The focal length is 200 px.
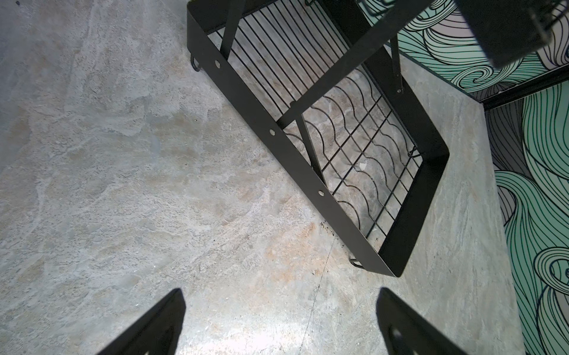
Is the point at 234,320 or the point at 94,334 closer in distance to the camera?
the point at 94,334

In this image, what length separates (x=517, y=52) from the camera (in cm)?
9.2

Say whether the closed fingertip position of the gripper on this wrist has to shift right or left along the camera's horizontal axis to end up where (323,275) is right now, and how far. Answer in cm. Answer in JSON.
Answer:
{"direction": "right", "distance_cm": 6.6}

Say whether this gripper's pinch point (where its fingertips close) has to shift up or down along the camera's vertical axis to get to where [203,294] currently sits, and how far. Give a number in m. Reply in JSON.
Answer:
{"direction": "down", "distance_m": 0.072}

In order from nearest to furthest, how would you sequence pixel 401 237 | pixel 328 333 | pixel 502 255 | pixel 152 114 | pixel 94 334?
pixel 94 334, pixel 152 114, pixel 328 333, pixel 401 237, pixel 502 255

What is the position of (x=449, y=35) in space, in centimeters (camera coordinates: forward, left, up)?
(50.8, -42.7, 35.0)

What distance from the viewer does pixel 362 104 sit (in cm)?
39.2

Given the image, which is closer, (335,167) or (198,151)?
(198,151)

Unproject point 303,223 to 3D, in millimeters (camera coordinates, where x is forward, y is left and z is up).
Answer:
(303, -33, -59)

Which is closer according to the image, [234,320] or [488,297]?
[234,320]

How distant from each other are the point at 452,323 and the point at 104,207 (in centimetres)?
63.0

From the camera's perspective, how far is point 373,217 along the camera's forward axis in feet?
1.202

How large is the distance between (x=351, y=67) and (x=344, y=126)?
0.770ft

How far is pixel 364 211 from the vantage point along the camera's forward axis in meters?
0.360

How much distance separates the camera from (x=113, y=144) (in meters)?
0.220

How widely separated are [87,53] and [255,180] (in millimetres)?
232

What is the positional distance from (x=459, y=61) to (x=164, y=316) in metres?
0.836

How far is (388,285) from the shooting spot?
14.01 inches

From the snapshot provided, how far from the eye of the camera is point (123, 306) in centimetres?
20.1

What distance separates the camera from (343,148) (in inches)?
14.10

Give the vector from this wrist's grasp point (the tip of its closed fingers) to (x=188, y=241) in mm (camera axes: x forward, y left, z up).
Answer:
(141, 108, -15)

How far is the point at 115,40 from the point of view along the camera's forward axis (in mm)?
238

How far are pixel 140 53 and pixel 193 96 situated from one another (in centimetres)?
7.4

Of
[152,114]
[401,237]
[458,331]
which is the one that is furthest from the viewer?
[458,331]

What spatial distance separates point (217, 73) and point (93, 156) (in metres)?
0.158

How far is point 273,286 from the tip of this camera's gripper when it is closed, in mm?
192

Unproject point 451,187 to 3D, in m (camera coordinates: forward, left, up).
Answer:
(0.499, -0.426, -0.012)
